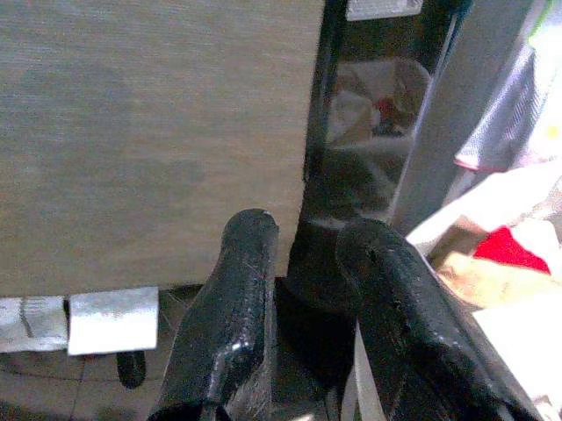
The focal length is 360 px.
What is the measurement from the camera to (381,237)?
0.272 feet

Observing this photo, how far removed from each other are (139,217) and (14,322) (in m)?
0.17

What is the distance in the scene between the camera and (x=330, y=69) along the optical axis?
23.8 centimetres

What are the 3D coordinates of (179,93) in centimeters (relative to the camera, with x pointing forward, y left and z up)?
(21.7, 6.2, 6.9)

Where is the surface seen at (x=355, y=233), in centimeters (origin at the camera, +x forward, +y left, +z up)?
(9.4, -2.0, -0.8)

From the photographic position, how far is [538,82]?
466mm

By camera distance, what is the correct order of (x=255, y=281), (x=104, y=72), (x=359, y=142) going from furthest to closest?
(x=359, y=142) → (x=104, y=72) → (x=255, y=281)

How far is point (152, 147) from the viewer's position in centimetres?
23.5

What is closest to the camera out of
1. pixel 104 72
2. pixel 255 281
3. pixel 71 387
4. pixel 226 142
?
pixel 255 281

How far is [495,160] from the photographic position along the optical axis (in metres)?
0.54

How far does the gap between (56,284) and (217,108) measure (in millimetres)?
207

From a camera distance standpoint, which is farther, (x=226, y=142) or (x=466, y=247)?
(x=466, y=247)

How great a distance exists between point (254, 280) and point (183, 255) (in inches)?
9.80

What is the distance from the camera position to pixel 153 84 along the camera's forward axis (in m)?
0.21

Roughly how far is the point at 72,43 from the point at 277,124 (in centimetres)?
12.8

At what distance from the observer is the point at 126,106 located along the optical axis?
0.21 meters

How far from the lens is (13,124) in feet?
0.68

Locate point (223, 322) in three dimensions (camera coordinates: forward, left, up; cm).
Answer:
(6.0, 1.0, -2.0)

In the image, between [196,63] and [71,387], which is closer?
[196,63]

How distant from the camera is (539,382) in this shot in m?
0.21

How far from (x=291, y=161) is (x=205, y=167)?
0.07 metres

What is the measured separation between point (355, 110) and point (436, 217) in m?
0.12

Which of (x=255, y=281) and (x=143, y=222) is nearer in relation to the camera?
(x=255, y=281)
